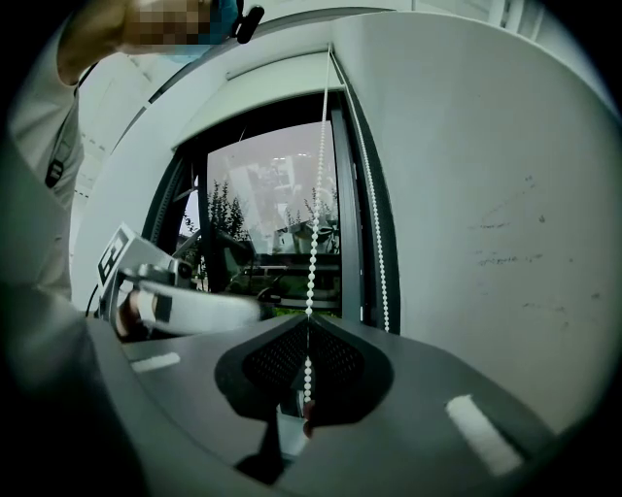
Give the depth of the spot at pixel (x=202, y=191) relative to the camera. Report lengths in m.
0.567 m

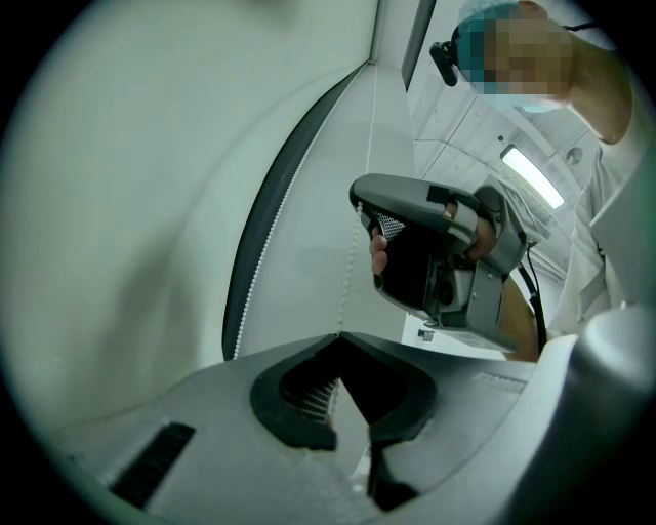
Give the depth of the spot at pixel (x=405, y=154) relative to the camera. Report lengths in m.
0.282 m

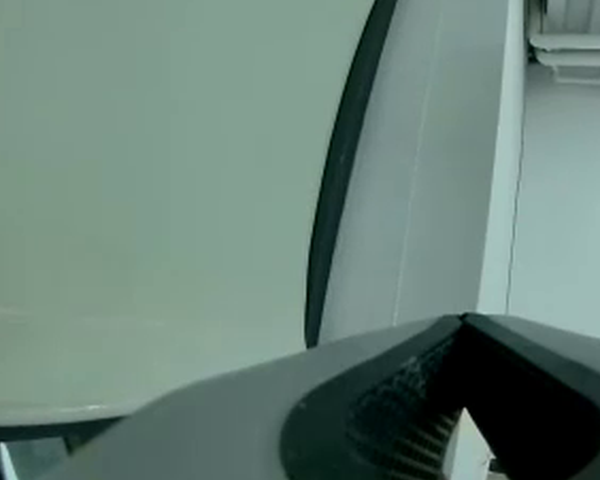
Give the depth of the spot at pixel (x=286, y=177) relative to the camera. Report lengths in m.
0.438 m

